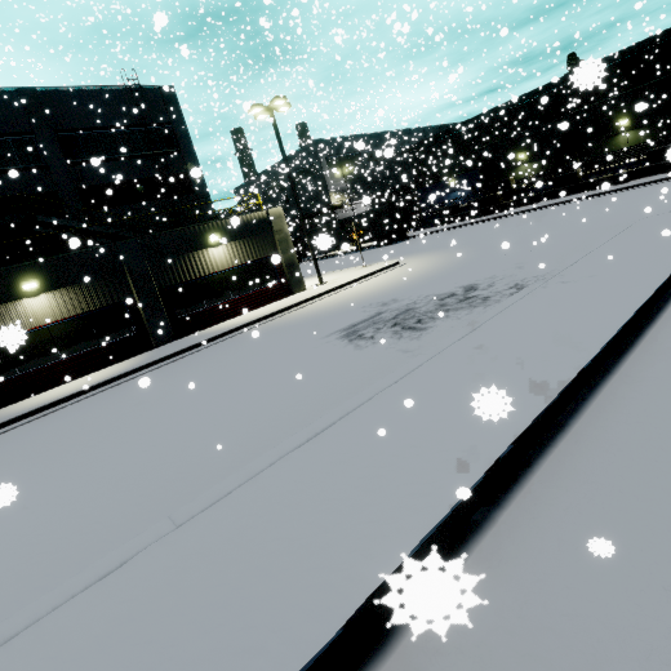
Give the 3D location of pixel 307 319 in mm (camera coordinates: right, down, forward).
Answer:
(-1107, -661, 16245)

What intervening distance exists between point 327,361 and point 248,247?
44.4 feet

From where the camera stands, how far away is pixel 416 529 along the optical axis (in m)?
3.76

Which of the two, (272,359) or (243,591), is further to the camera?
(272,359)

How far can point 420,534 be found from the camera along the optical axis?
368 centimetres

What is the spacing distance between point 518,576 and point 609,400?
3.17m

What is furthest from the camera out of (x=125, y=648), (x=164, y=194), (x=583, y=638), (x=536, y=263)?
(x=164, y=194)

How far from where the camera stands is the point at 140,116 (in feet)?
83.7

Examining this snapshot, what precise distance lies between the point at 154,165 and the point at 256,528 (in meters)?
27.7

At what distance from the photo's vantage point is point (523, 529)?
4045 mm

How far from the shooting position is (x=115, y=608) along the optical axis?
3.85 m

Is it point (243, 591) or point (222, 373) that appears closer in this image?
point (243, 591)

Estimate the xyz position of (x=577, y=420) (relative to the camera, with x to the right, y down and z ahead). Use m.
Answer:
(3.11, 1.08, 5.45)

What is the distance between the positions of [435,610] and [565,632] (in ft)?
10.5

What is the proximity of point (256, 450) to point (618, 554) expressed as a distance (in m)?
4.79

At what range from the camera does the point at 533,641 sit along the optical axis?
309cm

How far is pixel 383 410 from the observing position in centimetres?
616

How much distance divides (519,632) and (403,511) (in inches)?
48.0

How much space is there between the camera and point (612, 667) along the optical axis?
2.82 metres

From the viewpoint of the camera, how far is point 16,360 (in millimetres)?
15781

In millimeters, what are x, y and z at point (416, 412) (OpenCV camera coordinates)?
(1115, 1056, 5827)

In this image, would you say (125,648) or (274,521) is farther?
(274,521)

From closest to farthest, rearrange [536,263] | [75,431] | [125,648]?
[125,648] < [75,431] < [536,263]
